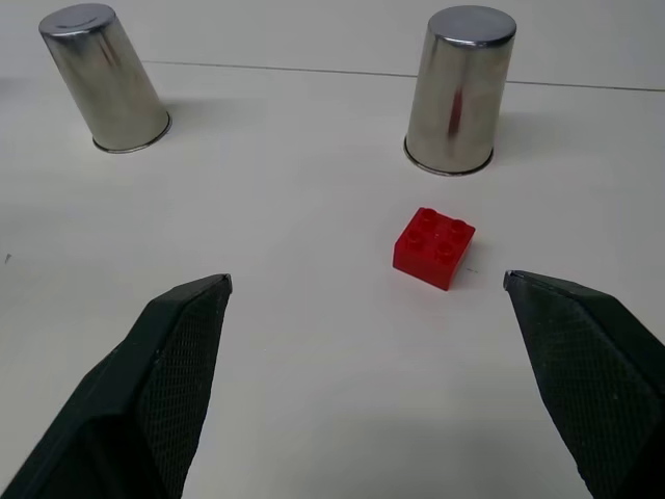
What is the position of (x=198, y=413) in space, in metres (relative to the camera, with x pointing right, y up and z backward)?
(-0.025, -0.032, -0.079)

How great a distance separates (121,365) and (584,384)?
0.254 ft

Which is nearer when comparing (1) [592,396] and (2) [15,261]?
(1) [592,396]

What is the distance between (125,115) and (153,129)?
21 millimetres

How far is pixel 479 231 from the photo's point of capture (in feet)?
0.754

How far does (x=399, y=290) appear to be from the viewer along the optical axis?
0.681ft

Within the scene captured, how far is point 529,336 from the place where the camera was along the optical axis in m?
0.093

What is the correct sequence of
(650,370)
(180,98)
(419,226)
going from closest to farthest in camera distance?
1. (650,370)
2. (419,226)
3. (180,98)

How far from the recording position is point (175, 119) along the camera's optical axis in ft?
1.024

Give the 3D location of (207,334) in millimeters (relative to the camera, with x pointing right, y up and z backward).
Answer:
(-25, -18, -85)

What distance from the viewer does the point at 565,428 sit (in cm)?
7.8

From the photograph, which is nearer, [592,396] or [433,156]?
[592,396]

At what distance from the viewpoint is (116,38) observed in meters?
0.251

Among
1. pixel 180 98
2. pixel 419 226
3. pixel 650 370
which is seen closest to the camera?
pixel 650 370

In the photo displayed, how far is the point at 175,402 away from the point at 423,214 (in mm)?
162

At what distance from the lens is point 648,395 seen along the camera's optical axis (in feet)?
0.190

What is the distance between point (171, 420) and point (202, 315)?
21 millimetres

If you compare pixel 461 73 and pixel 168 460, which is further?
pixel 461 73

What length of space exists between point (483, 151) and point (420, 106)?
1.93 inches

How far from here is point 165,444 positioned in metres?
0.064

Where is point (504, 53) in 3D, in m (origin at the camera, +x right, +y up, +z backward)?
(0.093, 0.102, -0.212)

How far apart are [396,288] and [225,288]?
0.123m

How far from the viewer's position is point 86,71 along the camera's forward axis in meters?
0.251
